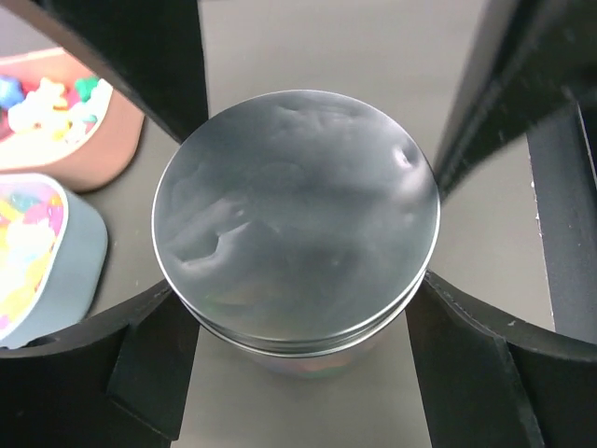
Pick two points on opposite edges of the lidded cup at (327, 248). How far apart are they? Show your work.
Actual size ≈ 8.2 cm
Endpoints: (195, 131), (400, 313)
Size in the image = √((400 − 195)² + (313 − 131)²) = 274 px
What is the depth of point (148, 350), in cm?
9.2
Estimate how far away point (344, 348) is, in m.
0.091
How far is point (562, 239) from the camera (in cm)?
20.2
